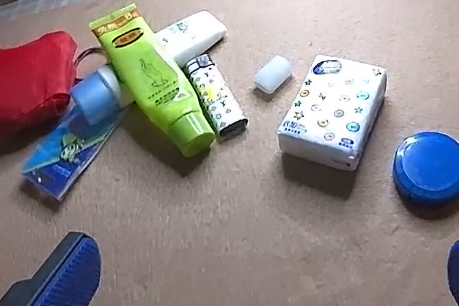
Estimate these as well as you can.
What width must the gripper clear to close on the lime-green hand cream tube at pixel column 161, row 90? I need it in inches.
1.6 inches
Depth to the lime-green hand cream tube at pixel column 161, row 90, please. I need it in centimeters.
30.9 centimeters
